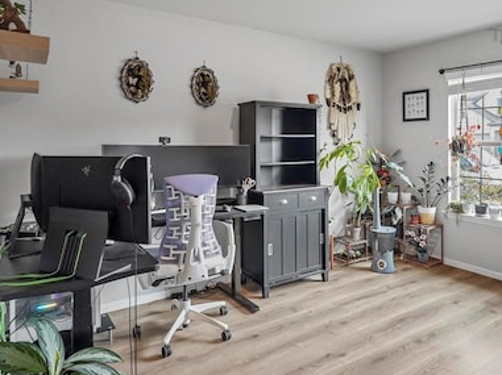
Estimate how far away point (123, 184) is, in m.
1.506
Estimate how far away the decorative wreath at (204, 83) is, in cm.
357.8
